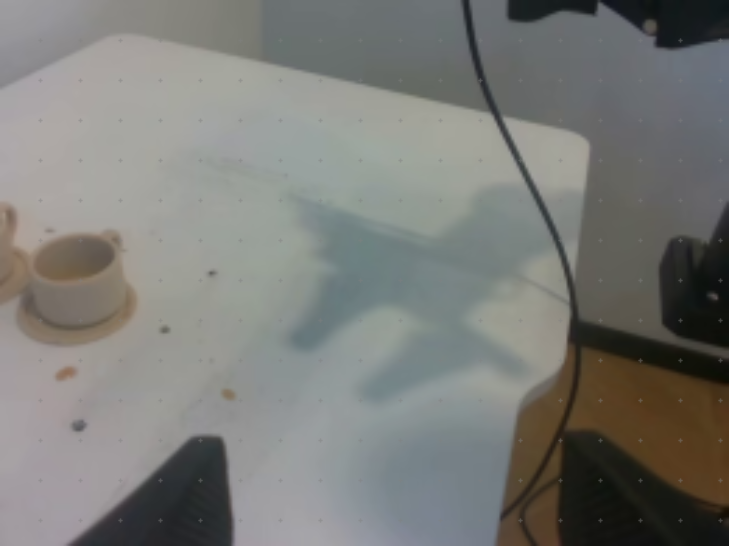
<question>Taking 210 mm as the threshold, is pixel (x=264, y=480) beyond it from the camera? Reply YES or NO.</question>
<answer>YES</answer>
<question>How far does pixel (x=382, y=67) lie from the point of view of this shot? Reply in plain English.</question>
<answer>The depth of pixel (x=382, y=67) is 1085 mm.</answer>
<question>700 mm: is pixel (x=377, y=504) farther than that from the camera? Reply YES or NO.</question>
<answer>NO</answer>
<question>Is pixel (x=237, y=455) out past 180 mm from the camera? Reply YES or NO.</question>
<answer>YES</answer>
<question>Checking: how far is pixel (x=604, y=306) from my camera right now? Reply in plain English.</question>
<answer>From the lens, pixel (x=604, y=306) is about 1328 mm away.</answer>
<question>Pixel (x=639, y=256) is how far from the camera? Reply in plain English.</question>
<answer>The range from the camera to pixel (x=639, y=256) is 1234 mm.</answer>
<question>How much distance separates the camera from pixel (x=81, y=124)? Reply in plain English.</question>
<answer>From where the picture was taken, pixel (x=81, y=124) is about 621 mm away.</answer>
